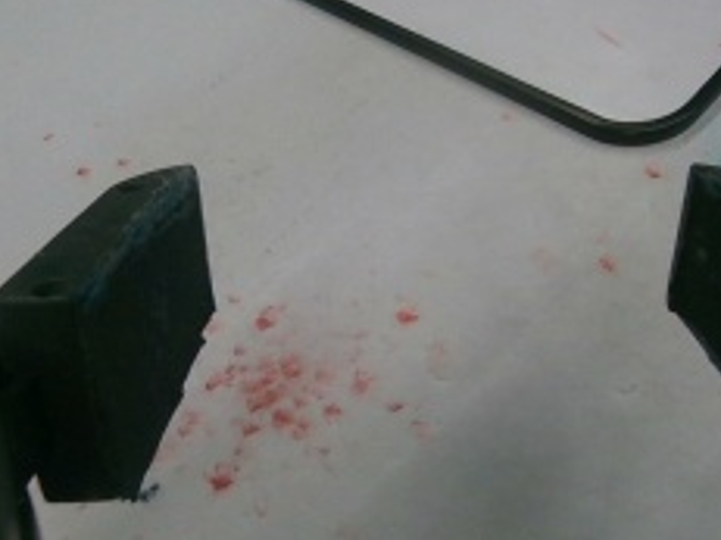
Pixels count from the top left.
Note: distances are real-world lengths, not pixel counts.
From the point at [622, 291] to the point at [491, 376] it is 1.3 inches.
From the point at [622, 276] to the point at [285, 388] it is 3.0 inches.
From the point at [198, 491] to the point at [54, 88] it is 6.0 inches.
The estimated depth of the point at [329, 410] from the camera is 5.5 inches.
